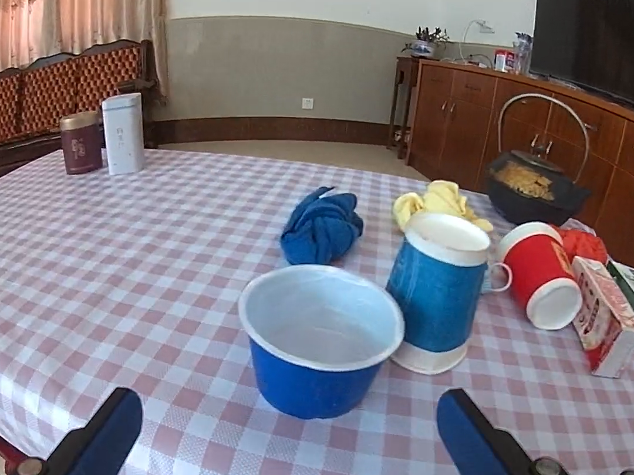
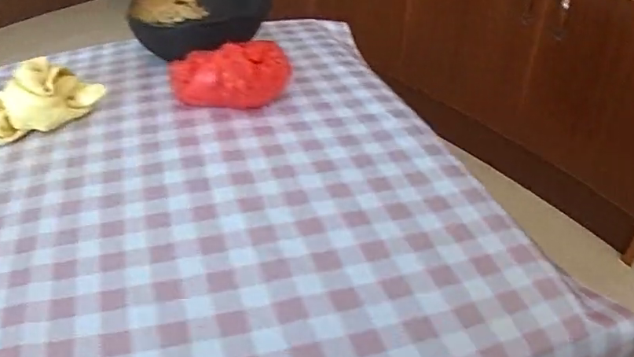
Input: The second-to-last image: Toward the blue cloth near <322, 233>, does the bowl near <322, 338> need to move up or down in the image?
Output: Up.
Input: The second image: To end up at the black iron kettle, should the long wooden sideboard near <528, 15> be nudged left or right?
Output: Left.
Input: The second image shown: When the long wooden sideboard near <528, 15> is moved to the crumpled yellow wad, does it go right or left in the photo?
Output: Left.
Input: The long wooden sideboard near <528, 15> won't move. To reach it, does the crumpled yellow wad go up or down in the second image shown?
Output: Up.
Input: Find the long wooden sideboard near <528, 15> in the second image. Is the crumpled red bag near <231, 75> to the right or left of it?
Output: Left.
